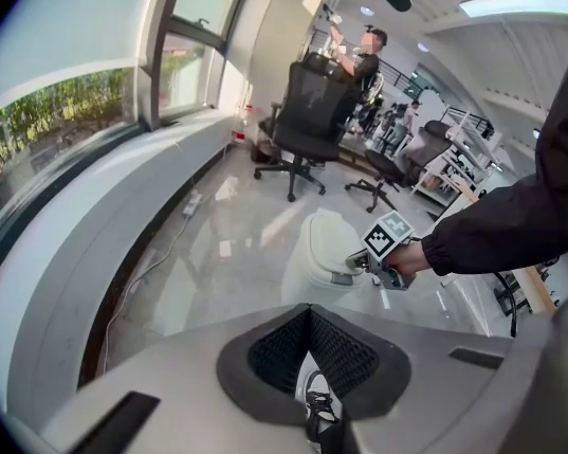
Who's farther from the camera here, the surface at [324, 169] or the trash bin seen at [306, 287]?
surface at [324, 169]

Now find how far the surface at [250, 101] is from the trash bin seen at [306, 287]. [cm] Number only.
172.7

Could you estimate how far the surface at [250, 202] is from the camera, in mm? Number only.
1135

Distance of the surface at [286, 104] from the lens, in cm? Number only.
114.2

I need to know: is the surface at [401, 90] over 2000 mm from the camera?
yes

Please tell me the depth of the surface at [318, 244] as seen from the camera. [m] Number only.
0.466

